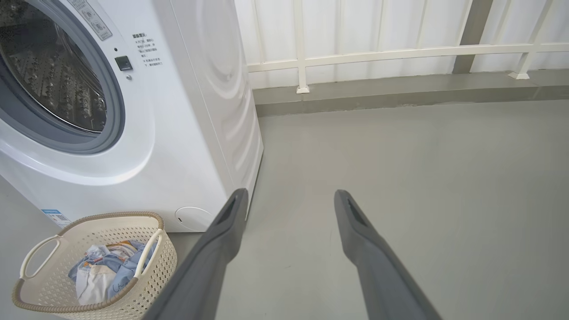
The camera is separated from point x=466, y=154 by 74.0 centimetres.
The camera is separated from point x=452, y=71 by 115.7 centimetres.
The camera is separated from point x=520, y=93 by 97.6 centimetres.
The camera is separated from point x=302, y=64 by 111.2 centimetres.
The camera is separated from point x=394, y=73 by 120.8 centimetres.
The camera is separated from point x=507, y=173 by 64.7 centimetres.
The camera sees point x=467, y=227 at a depth of 53.0 centimetres.
